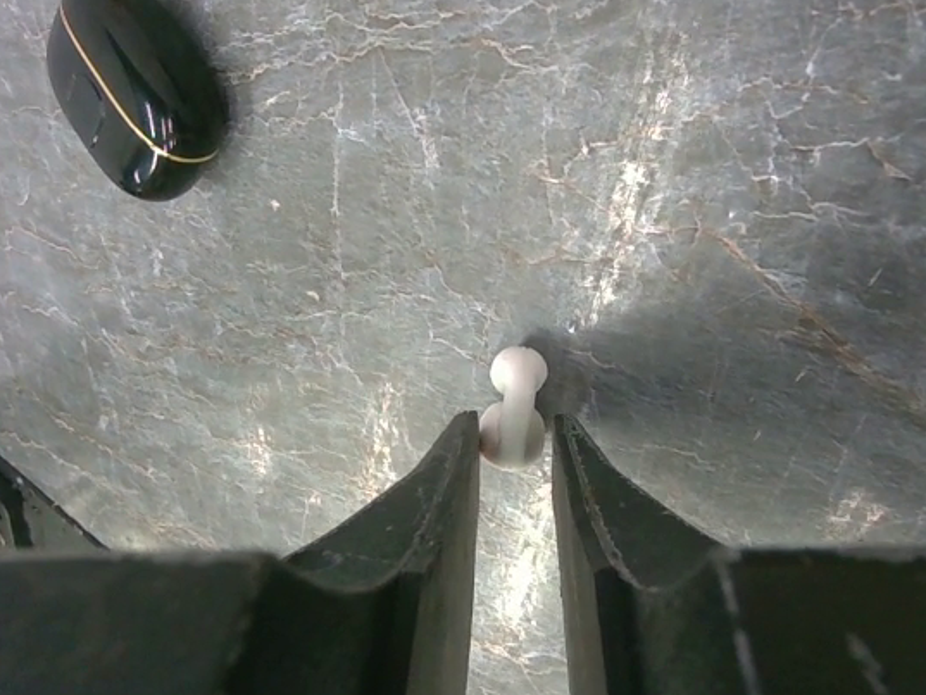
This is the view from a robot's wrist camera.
Query: Quick sanity check: is the black oval case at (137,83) closer than 7 cm to the end effector tips? Return a boolean.
Result: False
Query: what sideways move puts the gripper in line with the white earbud? (Unit: cm)
Result: 0.1 left
Query: From the camera, how far is the white earbud? (Unit: cm) Just the number.
Result: 15.1
